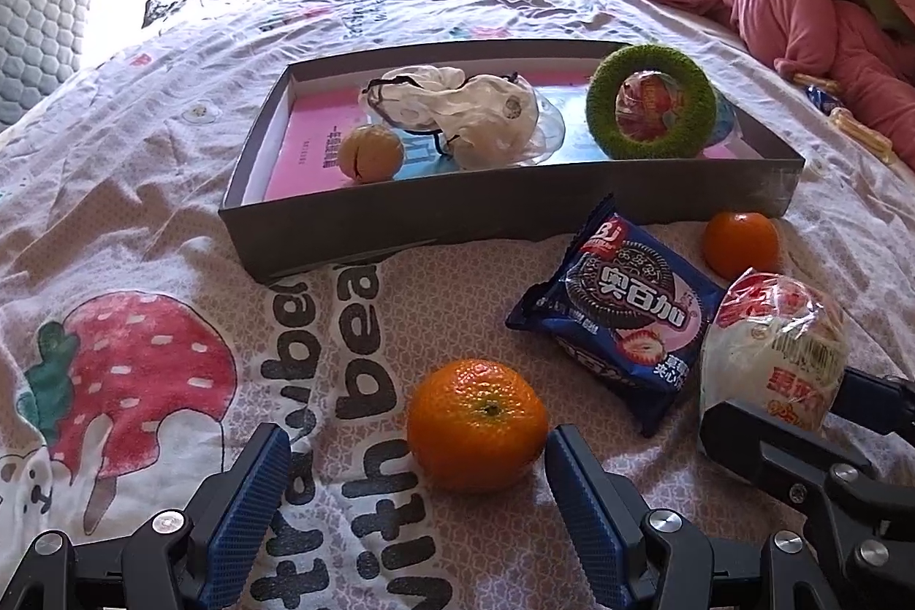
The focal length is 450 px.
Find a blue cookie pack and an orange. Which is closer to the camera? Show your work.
Blue cookie pack: pixel (625, 308), depth ≈ 13.8 cm
Orange: pixel (477, 426), depth ≈ 11.0 cm
Depths: 11.0 < 13.8
Closer to the camera: orange
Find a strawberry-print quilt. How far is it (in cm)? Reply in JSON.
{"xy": [137, 365], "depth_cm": 14.1}
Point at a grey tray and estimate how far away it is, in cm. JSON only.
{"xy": [429, 209], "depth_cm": 17.2}
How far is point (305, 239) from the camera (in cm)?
17.5
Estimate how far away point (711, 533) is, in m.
0.10
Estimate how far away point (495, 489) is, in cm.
11.4
